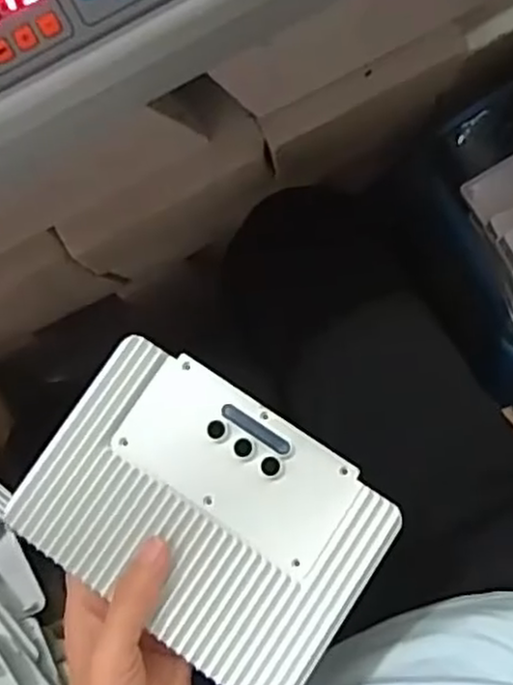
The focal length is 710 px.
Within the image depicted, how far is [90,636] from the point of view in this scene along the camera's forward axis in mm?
372

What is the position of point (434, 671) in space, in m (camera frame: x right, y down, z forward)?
(0.109, 0.202, 0.433)

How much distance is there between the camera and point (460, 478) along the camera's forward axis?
20.56 inches

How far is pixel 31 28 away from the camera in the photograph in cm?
29.0

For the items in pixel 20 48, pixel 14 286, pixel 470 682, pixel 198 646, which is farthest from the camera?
pixel 14 286

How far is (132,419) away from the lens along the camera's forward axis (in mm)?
411

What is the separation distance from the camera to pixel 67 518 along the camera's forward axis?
0.395 metres

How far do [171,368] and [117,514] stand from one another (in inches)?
3.41

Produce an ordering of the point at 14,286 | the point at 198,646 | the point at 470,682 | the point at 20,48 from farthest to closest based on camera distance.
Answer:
the point at 14,286 → the point at 470,682 → the point at 198,646 → the point at 20,48

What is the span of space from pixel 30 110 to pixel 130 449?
0.190 meters

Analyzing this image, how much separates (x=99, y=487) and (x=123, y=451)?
23 mm

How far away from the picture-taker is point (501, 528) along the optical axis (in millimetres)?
512

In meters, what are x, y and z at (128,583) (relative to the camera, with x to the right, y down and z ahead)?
(-0.066, 0.125, 0.372)

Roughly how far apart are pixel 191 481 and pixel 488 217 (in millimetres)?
387

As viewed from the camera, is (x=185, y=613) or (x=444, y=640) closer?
(x=185, y=613)

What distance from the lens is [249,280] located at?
0.641 m

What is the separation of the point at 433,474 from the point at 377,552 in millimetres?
158

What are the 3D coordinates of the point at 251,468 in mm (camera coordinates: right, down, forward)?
(-3, 70, 397)

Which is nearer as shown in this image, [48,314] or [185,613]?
[185,613]

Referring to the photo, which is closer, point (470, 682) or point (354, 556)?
point (354, 556)

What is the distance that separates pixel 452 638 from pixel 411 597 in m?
0.068

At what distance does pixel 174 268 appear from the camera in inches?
32.14

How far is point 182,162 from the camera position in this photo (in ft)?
2.004
